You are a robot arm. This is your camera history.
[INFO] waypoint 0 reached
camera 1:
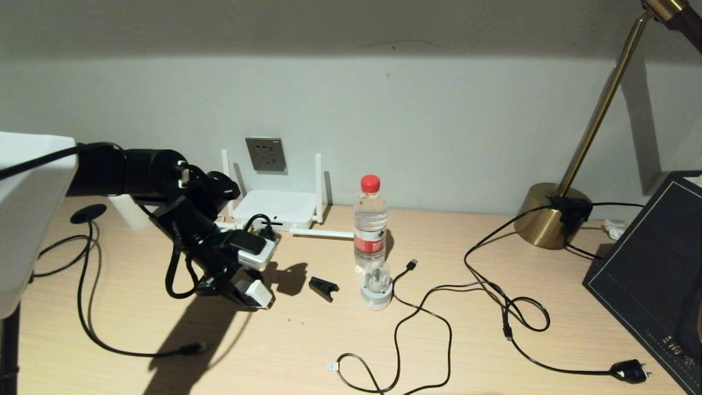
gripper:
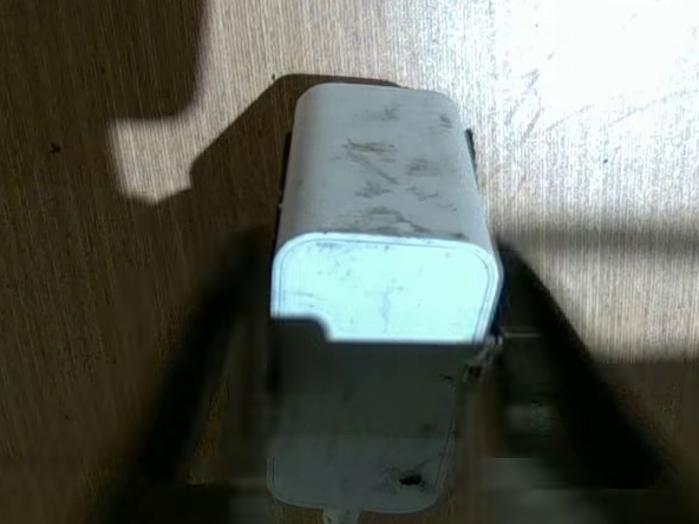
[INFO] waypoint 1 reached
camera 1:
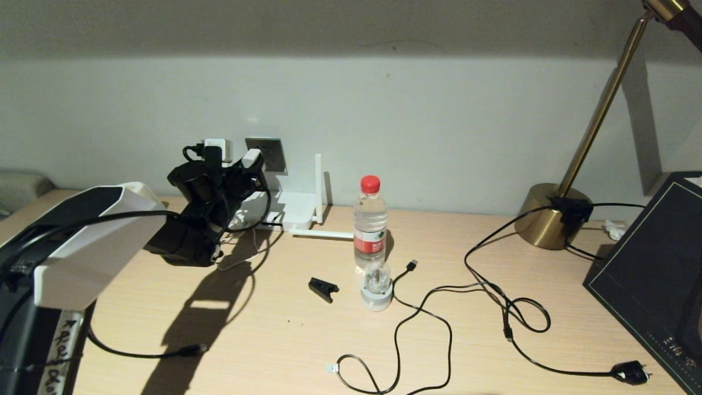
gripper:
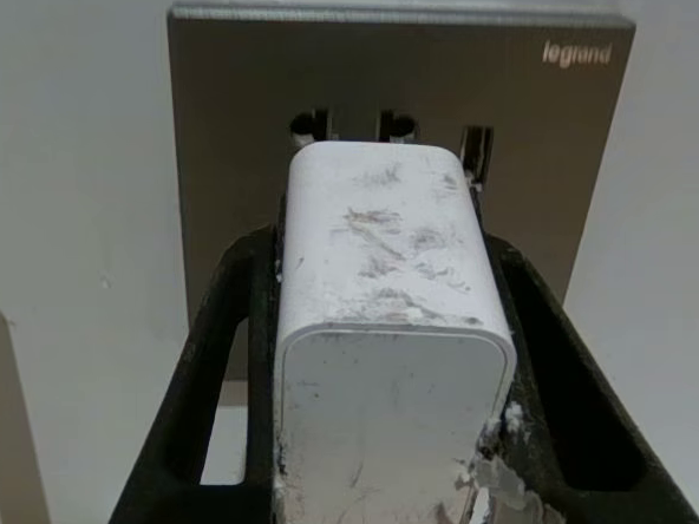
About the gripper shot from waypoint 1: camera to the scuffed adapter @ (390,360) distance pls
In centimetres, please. 8.8 cm
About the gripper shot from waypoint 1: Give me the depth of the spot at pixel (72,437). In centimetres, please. 19.5 cm
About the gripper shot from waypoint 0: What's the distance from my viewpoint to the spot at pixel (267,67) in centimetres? 14.2 cm
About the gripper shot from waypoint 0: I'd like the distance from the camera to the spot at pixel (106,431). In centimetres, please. 17.0 cm
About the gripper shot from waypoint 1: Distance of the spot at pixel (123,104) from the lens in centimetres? 15.0 cm
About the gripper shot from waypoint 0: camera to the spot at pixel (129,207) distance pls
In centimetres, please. 15.1 cm
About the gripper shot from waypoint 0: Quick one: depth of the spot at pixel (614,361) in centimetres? 16.9 cm
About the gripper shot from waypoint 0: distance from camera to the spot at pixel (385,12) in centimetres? 14.0 cm
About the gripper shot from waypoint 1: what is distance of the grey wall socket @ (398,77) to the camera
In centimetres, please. 14.1 cm
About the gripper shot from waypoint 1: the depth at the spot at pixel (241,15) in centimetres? 13.4 cm
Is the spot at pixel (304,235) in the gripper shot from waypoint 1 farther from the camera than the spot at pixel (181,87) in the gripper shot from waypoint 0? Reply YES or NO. NO
